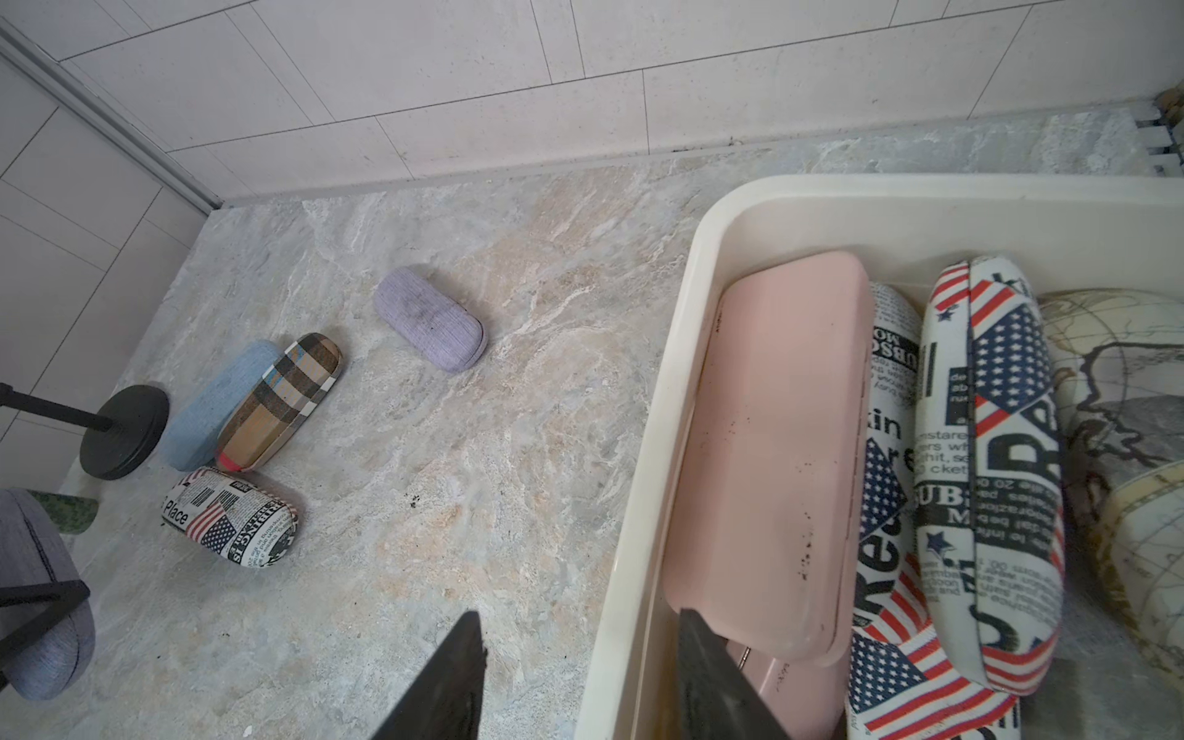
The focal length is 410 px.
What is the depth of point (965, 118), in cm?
41.3
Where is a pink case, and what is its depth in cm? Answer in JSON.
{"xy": [769, 448], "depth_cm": 17.3}
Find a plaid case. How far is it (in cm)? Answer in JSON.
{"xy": [278, 401], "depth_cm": 45.0}
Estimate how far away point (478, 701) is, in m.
0.087
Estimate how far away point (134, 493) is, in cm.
49.9
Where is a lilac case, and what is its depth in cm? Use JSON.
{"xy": [429, 317], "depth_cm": 42.9}
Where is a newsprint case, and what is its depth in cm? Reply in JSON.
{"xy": [231, 525], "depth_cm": 39.6}
